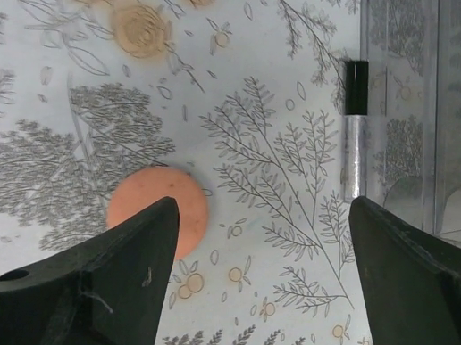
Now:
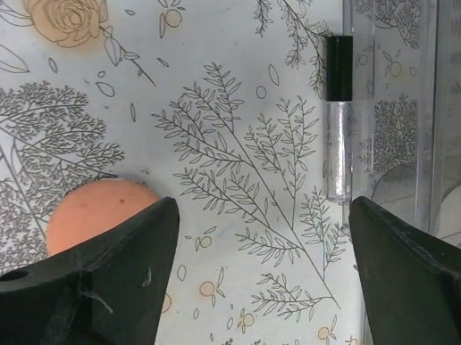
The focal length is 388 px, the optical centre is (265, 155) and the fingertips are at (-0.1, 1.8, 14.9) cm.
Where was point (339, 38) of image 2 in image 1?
[357, 63]
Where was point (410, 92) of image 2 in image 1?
[418, 113]
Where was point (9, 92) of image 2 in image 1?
[90, 89]
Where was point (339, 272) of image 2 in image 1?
[353, 272]
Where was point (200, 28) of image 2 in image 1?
[243, 48]
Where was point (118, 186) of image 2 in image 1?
[168, 173]
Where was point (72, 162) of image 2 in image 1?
[133, 150]
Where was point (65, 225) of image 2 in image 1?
[124, 203]
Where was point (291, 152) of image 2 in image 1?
[314, 157]
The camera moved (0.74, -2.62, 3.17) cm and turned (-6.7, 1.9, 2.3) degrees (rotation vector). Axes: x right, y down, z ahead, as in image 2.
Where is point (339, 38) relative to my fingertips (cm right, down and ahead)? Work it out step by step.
Match in image 1: (357, 63)
Lens distortion: small
With the camera's turn undone = (357, 63) rotated by (6.7, -1.9, -2.3) degrees = (342, 11)
Shift in y = 11 - 38 = -27 px
Pixels from centre = 11 - 155 = -144 px
Depth = (focal length * move down - pixels from centre * move ahead) / shift = (388 * (-2.62) - (-144) * 3.17) / (-27) = (-1016.56 - (-456.48)) / (-27) = -560.08 / (-27) = 20.7 cm
Right of the camera = (x - centre x) * depth / focal length = (339 - 265) * 20.7 / 388 = 3.9 cm
Down from the camera = (y - centre y) * depth / focal length = (38 - 155) * 20.7 / 388 = -6.2 cm
From the fingertips = (right, down, depth) - fingertips = (3.9, -6.2, 20.7) - (-0.1, 1.8, 14.9) = (4.0, -8.0, 5.8) cm
Between the fingers? no
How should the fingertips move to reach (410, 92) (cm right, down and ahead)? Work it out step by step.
Match in image 1: (418, 113)
Lens distortion: small
With the camera's turn undone = (418, 113) rotated by (6.7, -1.9, -2.3) degrees = (404, 61)
Shift in y = 61 - 92 = -31 px
Pixels from centre = 61 - 155 = -94 px
Depth = (focal length * move down - pixels from centre * move ahead) / shift = (388 * (-2.62) - (-94) * 3.17) / (-31) = (-1016.56 - (-297.98)) / (-31) = -718.58 / (-31) = 23.2 cm
Right of the camera = (x - centre x) * depth / focal length = (410 - 265) * 23.2 / 388 = 8.7 cm
Down from the camera = (y - centre y) * depth / focal length = (92 - 155) * 23.2 / 388 = -3.8 cm
From the fingertips = (right, down, depth) - fingertips = (8.7, -3.8, 23.2) - (-0.1, 1.8, 14.9) = (8.8, -5.6, 8.3) cm
Between the fingers? no
